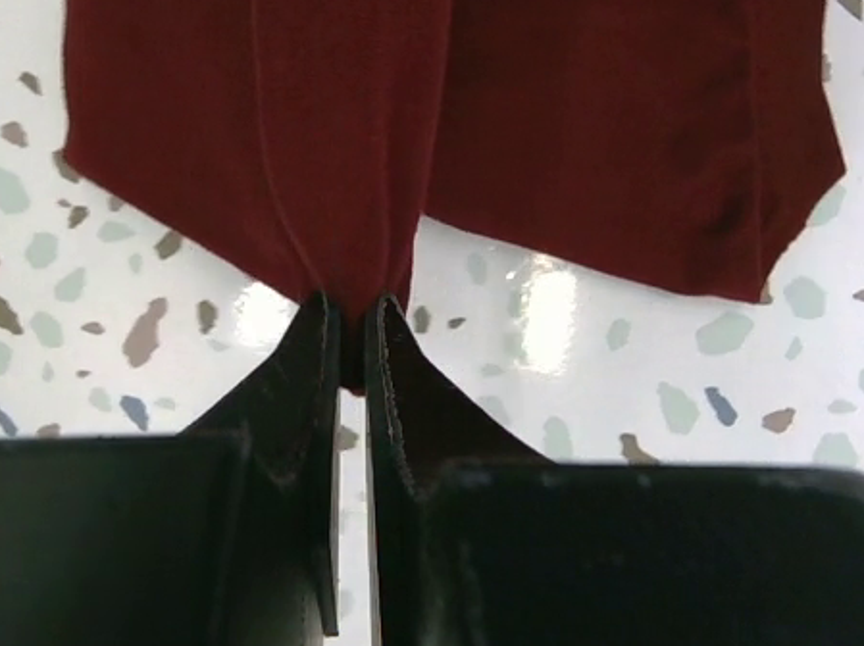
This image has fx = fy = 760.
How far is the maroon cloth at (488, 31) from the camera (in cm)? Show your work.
Real size ≈ 24.2 cm
Opposite edges: (66, 31), (820, 31)
Size in pixels = 820 − 66 = 754 px
Distance from the camera = focal length × real size / size in pixels = 760 × 24.2 / 754 = 24.4 cm
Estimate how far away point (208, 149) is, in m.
0.253
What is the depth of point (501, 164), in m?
0.246
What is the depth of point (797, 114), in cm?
23.2
